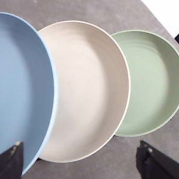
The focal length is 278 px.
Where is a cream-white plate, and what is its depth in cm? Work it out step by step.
Pixel: (85, 88)
Edge pixels: (84, 22), (85, 157)
Size in pixels = √((85 - 84)² + (157 - 22)²) = 135 px
True size ≈ 18.7 cm
Distance from the camera = focal length · true size / size in pixels = 278 · 18.7 / 135 = 38.5 cm
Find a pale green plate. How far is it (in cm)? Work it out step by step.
Pixel: (151, 79)
Edge pixels: (148, 32), (151, 133)
Size in pixels = √((151 - 148)² + (133 - 32)²) = 101 px
True size ≈ 18.5 cm
Distance from the camera = focal length · true size / size in pixels = 278 · 18.5 / 101 = 50.9 cm
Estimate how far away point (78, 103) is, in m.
0.400
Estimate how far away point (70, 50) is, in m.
0.421
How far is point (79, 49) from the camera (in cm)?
41.4
